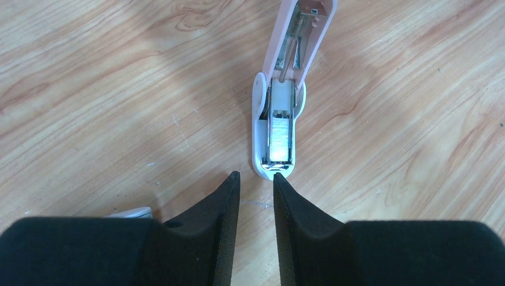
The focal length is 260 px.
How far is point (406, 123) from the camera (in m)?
0.20
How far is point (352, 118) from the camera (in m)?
0.19
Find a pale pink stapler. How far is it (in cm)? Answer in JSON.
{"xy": [305, 15], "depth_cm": 12.1}
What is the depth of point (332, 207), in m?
0.18
